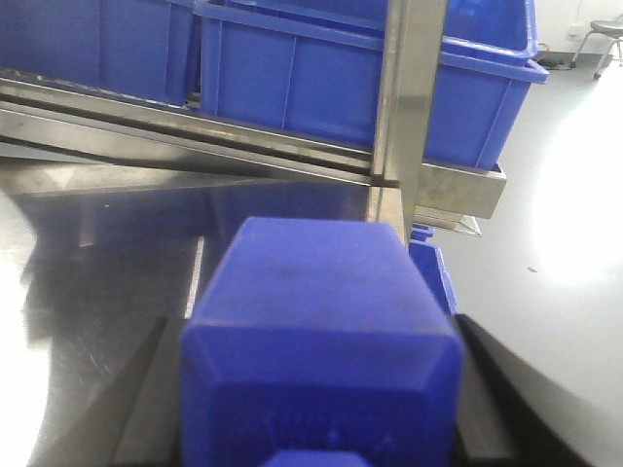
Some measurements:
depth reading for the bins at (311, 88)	68cm
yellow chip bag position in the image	not visible
